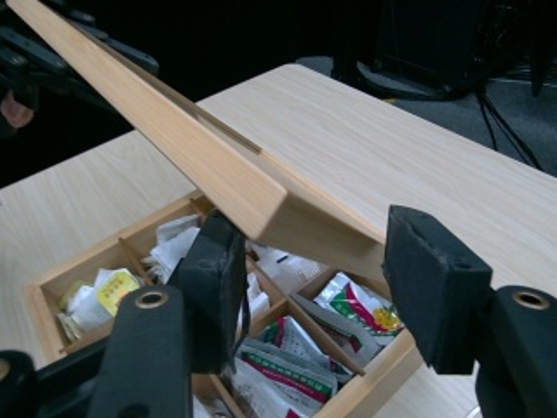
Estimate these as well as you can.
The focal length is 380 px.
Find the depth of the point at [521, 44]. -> About 175.1 centimetres.
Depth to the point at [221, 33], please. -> About 131.2 centimetres.
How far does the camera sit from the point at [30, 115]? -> About 29.2 centimetres.
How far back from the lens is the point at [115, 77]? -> About 13.5 centimetres.
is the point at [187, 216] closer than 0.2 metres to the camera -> No.
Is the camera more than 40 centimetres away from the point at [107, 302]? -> No.
